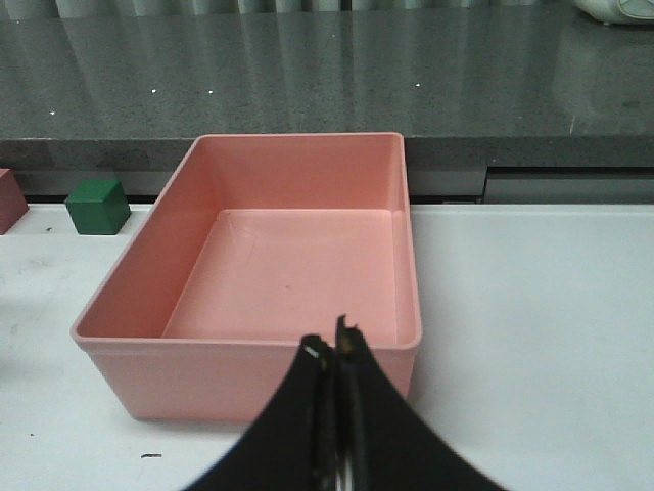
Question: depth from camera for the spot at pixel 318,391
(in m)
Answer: 0.088 m

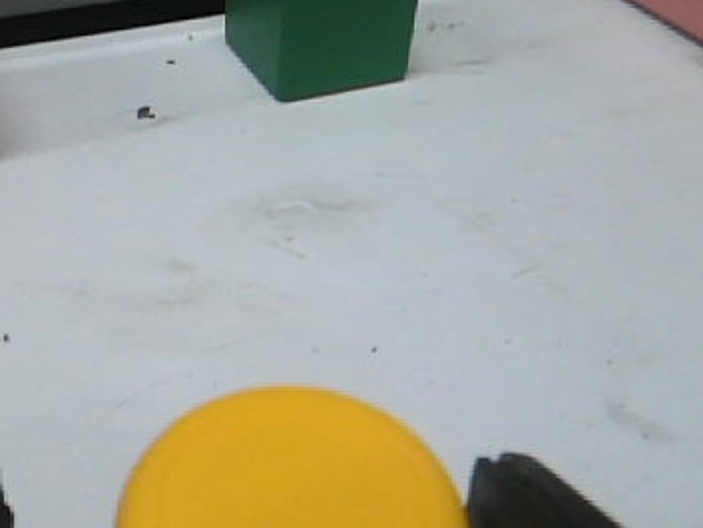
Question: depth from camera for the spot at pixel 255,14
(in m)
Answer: 0.322 m

